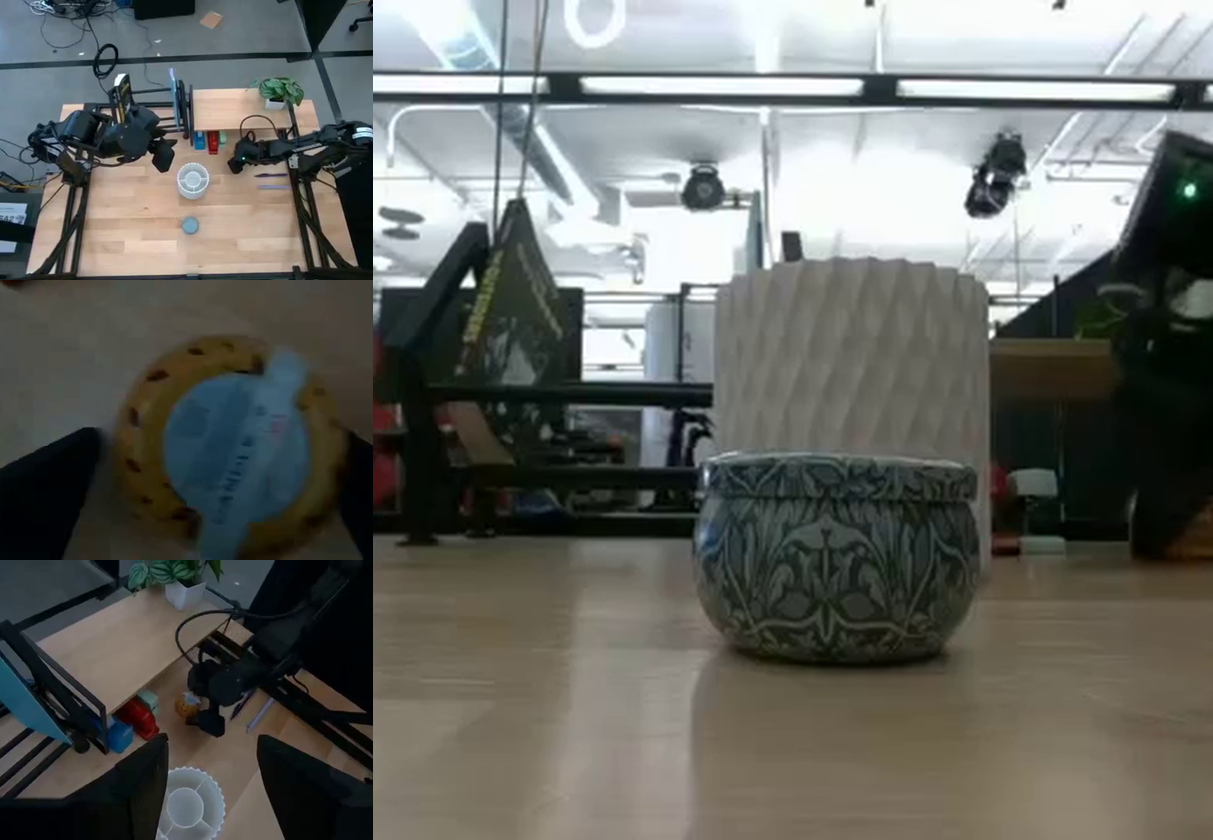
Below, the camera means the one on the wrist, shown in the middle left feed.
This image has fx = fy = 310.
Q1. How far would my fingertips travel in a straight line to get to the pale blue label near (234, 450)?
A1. 3.3 cm

